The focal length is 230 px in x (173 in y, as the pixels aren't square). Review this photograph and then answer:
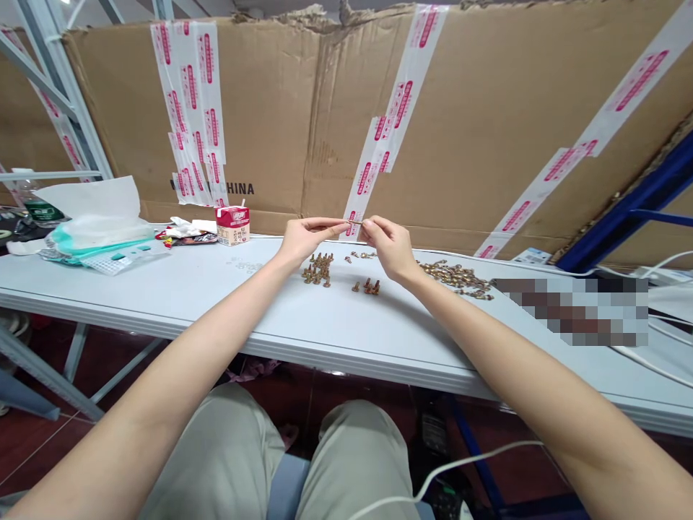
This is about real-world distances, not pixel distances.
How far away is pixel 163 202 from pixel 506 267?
2.762 ft

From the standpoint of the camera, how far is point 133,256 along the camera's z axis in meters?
0.30

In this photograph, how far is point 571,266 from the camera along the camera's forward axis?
63.3 centimetres

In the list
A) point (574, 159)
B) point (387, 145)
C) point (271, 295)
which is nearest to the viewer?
point (271, 295)

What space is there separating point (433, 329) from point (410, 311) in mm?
40

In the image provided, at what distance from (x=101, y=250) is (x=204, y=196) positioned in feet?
0.98

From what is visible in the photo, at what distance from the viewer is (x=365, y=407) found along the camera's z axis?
494 millimetres

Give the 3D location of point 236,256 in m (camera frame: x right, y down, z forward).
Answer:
(-0.220, -0.010, 0.415)

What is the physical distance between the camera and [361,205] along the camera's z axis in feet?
1.77

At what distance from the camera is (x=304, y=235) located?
29.3cm

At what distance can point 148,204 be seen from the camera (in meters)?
0.50

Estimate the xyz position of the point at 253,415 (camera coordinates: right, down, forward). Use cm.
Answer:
(-18.4, 40.7, 41.5)

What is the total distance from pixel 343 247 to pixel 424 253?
6.97 inches

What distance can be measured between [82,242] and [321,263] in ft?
1.32

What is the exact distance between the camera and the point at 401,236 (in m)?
0.31

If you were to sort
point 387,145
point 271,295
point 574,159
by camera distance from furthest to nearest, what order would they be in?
point 574,159 > point 387,145 > point 271,295

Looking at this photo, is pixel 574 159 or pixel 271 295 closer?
pixel 271 295

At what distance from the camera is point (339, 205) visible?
21.12 inches

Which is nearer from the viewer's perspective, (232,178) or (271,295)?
(271,295)

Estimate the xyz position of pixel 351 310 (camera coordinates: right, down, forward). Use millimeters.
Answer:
(3, 92, 328)

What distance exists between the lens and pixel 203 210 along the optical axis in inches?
21.14

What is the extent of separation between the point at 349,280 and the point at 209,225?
0.39 meters
